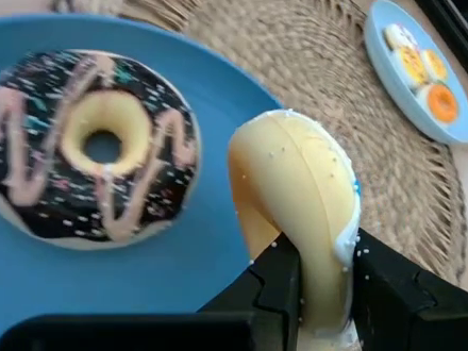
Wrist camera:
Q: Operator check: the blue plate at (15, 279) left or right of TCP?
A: left
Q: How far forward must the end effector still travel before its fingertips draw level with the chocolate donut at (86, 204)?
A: 1.3 centimetres
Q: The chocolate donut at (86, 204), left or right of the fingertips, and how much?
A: left by 8.1 centimetres
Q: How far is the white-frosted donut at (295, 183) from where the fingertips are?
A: 2.9 centimetres
